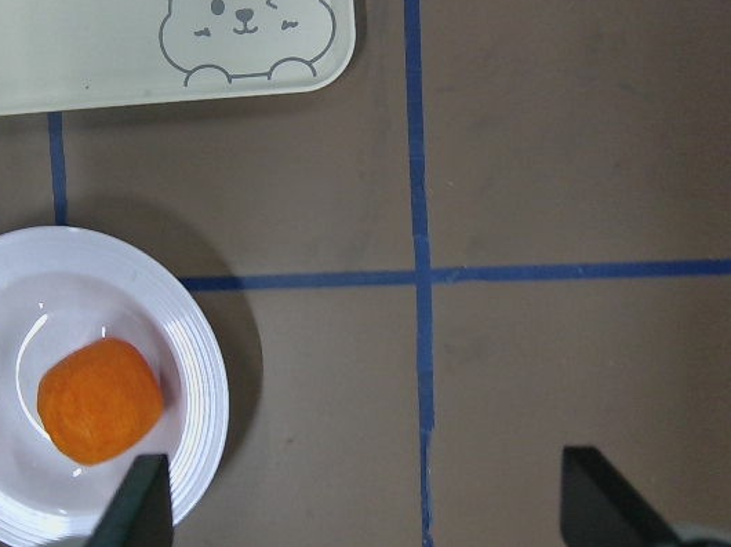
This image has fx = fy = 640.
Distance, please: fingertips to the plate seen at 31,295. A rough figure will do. 34 cm
